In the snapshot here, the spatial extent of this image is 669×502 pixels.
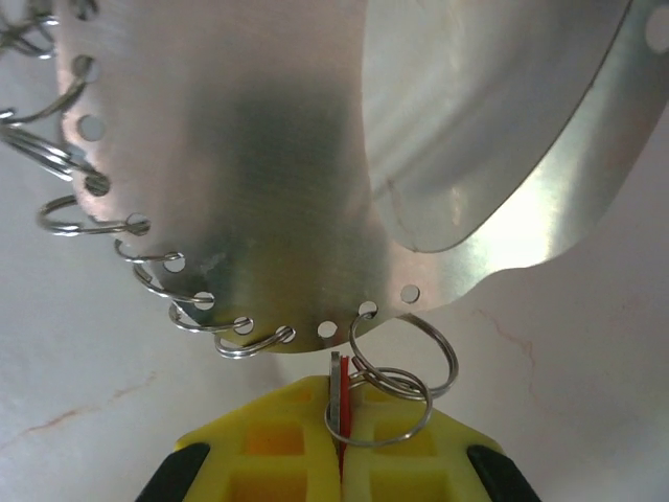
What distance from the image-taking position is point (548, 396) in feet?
0.509

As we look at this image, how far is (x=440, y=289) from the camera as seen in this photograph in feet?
0.364

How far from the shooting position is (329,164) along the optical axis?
9.6 cm

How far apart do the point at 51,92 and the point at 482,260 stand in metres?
0.107

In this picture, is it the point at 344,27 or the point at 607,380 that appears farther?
the point at 607,380

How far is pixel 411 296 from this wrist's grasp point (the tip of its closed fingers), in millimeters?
33

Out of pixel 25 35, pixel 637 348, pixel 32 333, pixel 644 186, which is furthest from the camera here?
pixel 637 348

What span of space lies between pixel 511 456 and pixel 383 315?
105mm

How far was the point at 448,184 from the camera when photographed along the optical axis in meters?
0.109

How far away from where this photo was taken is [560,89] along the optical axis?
10.5 centimetres

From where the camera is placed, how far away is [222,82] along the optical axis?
0.086 metres

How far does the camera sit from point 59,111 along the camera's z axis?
81mm

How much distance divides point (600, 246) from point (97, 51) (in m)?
0.146

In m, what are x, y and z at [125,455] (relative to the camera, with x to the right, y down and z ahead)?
(-0.061, 0.061, 0.121)

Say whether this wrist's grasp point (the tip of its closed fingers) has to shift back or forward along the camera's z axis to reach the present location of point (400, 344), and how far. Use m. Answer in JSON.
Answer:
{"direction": "forward", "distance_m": 0.034}

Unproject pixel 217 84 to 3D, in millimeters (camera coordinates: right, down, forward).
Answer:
(-24, -35, 86)

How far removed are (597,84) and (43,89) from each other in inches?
5.08

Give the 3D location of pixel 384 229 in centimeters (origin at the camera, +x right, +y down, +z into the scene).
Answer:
(1.3, -0.5, 10.3)

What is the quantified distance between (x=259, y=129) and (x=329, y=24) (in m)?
0.027

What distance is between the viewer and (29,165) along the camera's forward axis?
0.085m

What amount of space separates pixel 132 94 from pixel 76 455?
0.102 metres

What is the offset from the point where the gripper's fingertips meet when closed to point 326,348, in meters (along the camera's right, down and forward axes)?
(-0.003, -0.007, 0.016)

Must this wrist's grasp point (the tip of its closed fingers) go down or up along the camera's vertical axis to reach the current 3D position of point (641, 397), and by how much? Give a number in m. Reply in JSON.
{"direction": "down", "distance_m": 0.028}

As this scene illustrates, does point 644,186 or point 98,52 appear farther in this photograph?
point 644,186

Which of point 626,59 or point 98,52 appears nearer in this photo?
point 98,52

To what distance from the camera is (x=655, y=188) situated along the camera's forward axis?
0.415 ft

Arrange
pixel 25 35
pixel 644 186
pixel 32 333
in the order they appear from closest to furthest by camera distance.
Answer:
pixel 25 35 → pixel 32 333 → pixel 644 186
